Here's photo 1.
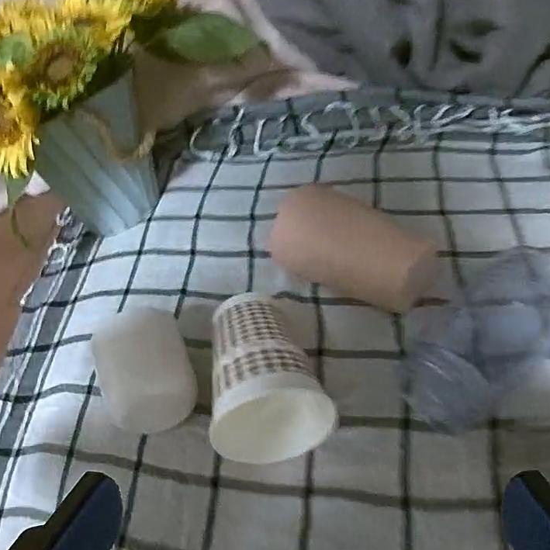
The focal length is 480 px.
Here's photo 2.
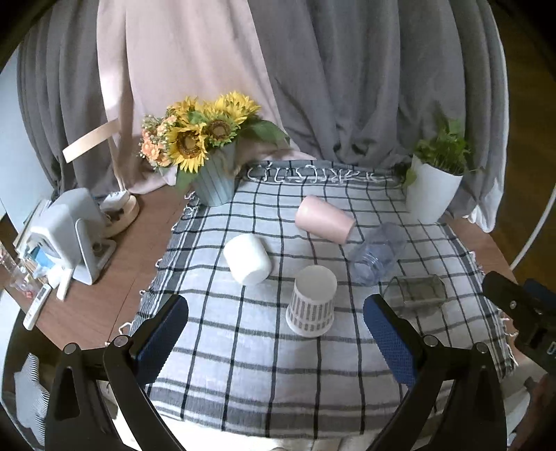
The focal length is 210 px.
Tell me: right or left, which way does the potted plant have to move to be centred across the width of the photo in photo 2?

Left

